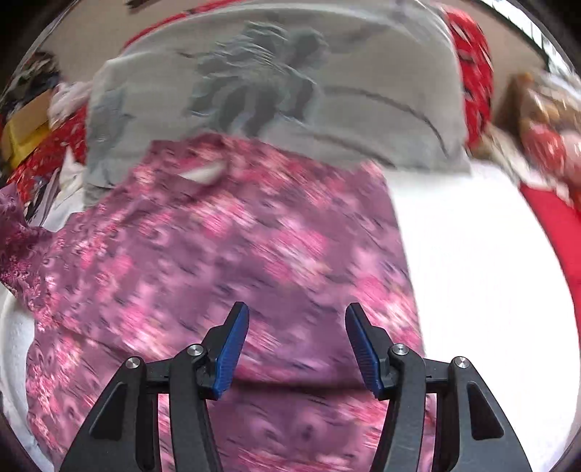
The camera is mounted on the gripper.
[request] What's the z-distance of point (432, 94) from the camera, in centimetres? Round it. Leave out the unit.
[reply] 17
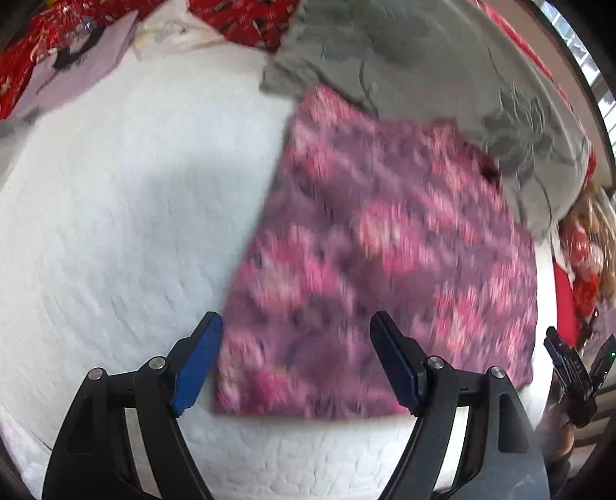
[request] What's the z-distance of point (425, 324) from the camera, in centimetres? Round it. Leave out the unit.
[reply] 14
